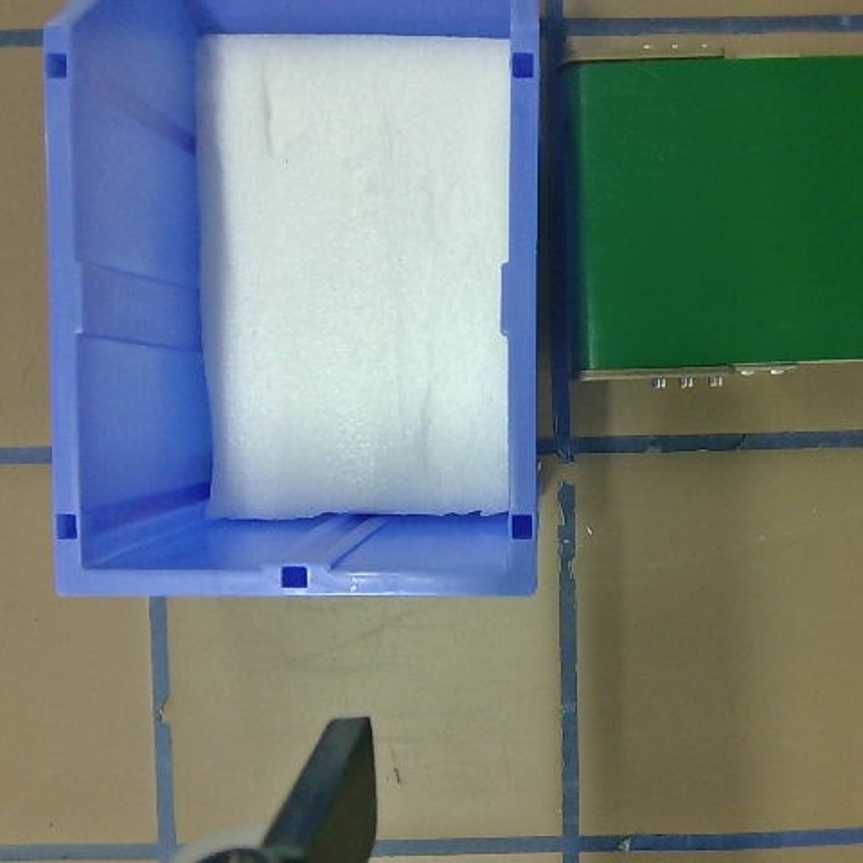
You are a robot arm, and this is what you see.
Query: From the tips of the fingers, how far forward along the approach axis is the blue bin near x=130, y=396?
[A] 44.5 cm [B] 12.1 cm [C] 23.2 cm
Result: C
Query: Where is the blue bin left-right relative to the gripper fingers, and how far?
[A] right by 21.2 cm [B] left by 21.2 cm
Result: B
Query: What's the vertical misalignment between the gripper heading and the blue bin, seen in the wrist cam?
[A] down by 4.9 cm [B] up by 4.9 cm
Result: B
